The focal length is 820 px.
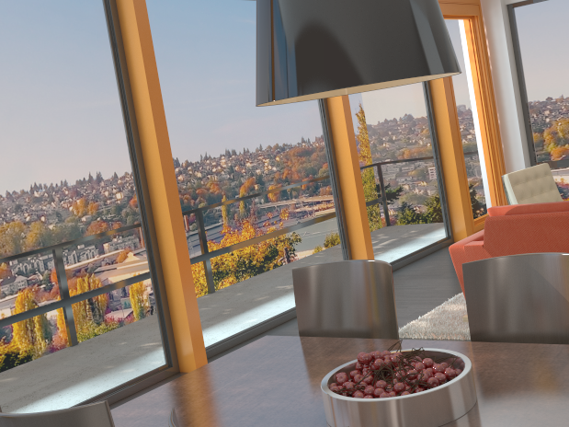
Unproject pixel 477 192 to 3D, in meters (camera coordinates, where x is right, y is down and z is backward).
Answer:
(2.23, -0.24, -9.30)

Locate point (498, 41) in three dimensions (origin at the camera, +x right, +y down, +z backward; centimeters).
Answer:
(256, -205, -951)

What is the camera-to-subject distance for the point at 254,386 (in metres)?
2.73

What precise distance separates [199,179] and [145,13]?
1.27 meters

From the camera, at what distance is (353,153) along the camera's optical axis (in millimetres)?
7227

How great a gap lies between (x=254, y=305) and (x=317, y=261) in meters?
0.88

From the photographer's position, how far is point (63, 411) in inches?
77.4

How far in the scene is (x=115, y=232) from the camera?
5405mm

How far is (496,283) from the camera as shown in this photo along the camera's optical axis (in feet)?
9.29

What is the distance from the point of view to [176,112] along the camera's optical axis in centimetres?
587

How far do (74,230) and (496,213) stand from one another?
8.56 ft

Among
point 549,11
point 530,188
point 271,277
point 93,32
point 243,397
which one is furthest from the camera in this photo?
point 549,11

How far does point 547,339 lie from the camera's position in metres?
2.76

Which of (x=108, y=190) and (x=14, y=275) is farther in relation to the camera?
(x=108, y=190)

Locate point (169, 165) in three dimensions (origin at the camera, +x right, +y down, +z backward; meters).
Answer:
(-0.77, -0.33, -5.54)

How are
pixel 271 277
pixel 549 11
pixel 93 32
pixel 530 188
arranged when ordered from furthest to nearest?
pixel 549 11
pixel 530 188
pixel 271 277
pixel 93 32

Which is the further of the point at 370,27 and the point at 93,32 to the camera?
the point at 93,32

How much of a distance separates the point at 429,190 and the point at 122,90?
4131 millimetres

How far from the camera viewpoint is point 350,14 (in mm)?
1932

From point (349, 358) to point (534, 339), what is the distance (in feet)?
2.10

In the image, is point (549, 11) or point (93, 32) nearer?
point (93, 32)

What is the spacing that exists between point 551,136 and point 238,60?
4.74 meters

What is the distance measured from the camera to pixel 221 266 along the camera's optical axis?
6.14 metres
